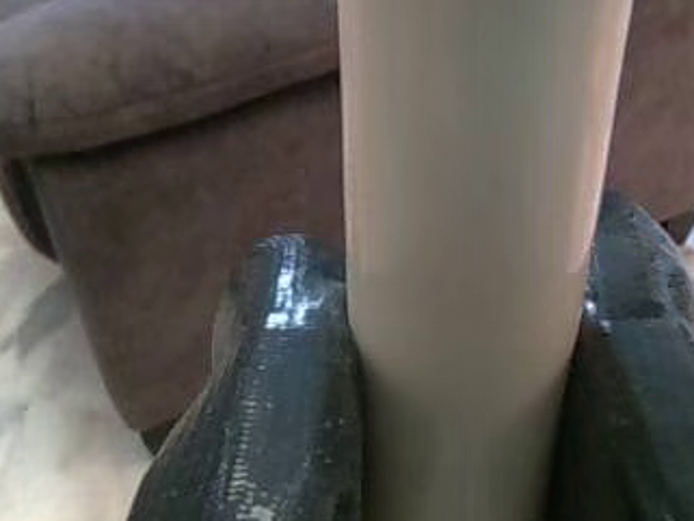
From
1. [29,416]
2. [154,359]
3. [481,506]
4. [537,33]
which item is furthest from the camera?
[29,416]

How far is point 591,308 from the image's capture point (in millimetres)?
80

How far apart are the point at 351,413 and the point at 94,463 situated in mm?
1009

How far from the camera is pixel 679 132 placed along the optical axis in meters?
0.988

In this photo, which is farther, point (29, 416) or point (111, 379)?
point (29, 416)

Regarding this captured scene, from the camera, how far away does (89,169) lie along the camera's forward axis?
0.748m

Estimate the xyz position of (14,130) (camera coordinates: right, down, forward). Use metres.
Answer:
(-0.262, -0.102, 0.698)

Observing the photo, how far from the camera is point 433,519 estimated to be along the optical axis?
3.14 inches

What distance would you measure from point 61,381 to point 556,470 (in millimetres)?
1110

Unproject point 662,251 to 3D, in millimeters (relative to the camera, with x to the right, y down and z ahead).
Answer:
(36, -1, 99)

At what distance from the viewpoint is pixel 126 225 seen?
0.786m

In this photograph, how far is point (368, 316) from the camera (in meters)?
0.072

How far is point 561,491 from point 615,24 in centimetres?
4.3

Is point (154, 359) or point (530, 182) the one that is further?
point (154, 359)

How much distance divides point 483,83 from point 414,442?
32 millimetres

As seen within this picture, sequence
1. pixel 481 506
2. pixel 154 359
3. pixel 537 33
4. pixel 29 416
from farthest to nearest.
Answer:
1. pixel 29 416
2. pixel 154 359
3. pixel 481 506
4. pixel 537 33

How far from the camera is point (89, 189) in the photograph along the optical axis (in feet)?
2.483

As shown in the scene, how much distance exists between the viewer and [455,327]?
0.224ft

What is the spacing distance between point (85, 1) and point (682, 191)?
725 mm

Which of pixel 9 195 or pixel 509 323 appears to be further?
pixel 9 195

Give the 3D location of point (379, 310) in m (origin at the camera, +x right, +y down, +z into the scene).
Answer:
(0.003, 0.004, 0.071)

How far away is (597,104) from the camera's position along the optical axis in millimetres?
66
